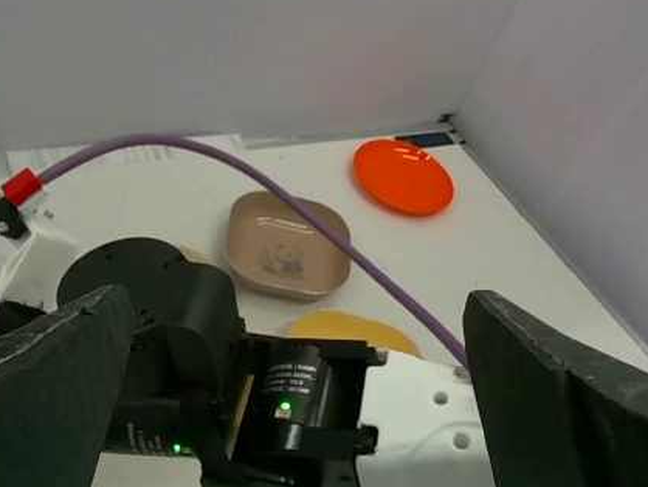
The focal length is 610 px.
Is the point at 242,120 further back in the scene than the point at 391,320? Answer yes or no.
Yes.
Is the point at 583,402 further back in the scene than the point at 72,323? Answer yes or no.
No.
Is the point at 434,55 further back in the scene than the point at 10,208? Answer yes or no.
Yes.
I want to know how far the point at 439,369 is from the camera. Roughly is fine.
~293 mm.
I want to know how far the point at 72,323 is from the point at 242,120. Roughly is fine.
~759 mm.
